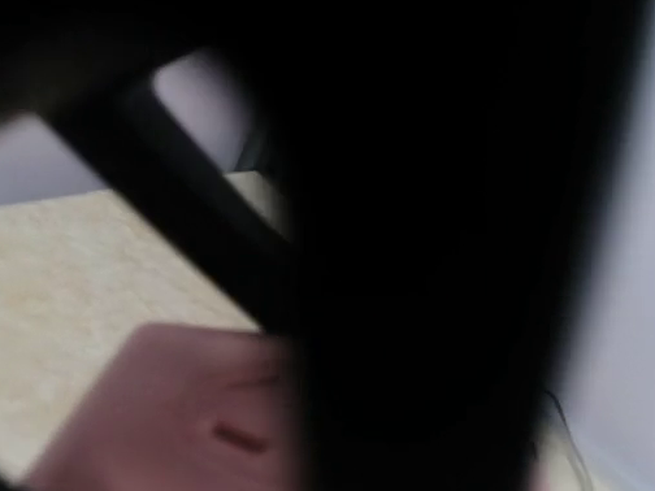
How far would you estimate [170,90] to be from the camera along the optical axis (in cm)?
65.1

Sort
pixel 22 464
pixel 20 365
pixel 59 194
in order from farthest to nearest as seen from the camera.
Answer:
pixel 59 194, pixel 20 365, pixel 22 464

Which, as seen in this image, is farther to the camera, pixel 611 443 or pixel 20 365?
pixel 611 443

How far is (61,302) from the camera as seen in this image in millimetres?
486

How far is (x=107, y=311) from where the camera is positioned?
0.498m

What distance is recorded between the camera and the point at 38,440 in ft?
1.263

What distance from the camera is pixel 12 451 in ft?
1.217

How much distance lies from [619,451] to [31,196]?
60.5cm

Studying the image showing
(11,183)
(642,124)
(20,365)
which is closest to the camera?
(20,365)

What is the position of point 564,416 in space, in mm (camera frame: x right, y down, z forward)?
(228, 164, 609)

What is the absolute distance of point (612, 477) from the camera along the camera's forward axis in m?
0.566

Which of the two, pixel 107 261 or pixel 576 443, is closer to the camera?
pixel 107 261

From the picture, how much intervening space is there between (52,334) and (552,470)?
425 mm

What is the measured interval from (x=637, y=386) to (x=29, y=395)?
499 millimetres

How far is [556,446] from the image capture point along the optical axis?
57.4 cm

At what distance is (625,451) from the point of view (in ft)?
1.885

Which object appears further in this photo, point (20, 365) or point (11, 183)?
point (11, 183)

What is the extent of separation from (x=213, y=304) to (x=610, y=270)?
0.347 meters

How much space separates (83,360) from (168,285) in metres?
0.119

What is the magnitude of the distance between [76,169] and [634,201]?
522 millimetres

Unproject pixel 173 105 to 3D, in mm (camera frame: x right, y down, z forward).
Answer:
(-159, -144, 666)

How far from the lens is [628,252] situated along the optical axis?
0.548m

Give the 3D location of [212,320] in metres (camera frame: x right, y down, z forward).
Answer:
(-0.095, 0.062, 0.540)
